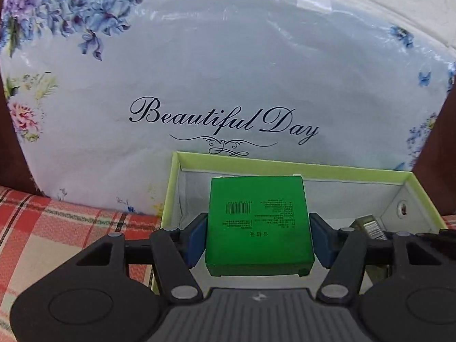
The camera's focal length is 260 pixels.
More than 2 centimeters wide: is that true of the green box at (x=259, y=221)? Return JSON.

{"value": true}

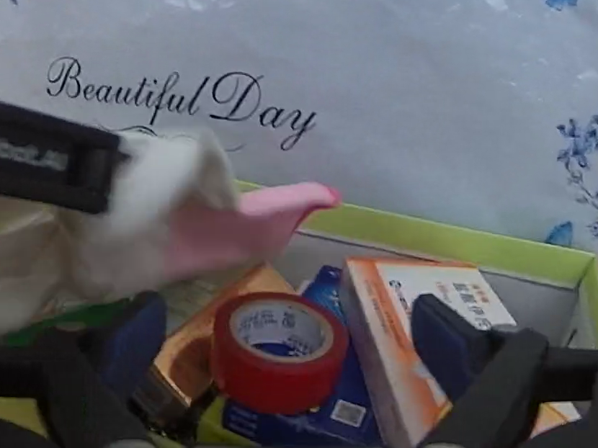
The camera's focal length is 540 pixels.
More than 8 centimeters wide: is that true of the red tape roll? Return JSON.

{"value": false}

